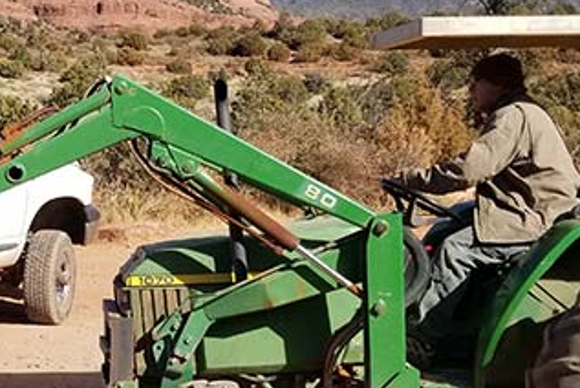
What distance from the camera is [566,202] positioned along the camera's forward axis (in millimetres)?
4740

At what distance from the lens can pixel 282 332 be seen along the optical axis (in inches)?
180

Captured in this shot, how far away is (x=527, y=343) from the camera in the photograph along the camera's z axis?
14.4ft

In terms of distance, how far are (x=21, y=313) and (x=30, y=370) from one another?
1978mm

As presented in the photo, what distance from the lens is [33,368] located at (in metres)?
7.42

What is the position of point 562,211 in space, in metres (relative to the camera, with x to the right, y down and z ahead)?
(1.15, 0.08, 4.74)

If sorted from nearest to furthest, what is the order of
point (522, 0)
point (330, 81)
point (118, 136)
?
1. point (118, 136)
2. point (522, 0)
3. point (330, 81)

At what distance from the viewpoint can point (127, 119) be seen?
4.28m

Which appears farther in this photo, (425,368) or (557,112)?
(557,112)

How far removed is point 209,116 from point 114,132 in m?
15.1

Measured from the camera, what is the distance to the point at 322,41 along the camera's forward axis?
1722 inches

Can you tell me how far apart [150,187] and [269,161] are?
33.2 ft

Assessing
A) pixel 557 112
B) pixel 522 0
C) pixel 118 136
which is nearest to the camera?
pixel 118 136

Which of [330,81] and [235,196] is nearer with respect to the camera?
[235,196]

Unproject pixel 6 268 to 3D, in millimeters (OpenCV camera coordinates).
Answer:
(-2407, 625, 9095)

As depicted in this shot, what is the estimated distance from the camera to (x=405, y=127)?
1611 centimetres

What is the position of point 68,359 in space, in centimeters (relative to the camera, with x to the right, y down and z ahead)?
(-158, 119, 768)

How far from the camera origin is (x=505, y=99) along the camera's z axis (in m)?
4.88

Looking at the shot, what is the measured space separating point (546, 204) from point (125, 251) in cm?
783

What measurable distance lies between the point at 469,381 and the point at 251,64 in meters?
33.2

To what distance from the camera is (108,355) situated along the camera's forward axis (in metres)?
4.74

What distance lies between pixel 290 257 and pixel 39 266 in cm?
471

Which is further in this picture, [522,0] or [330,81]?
[330,81]
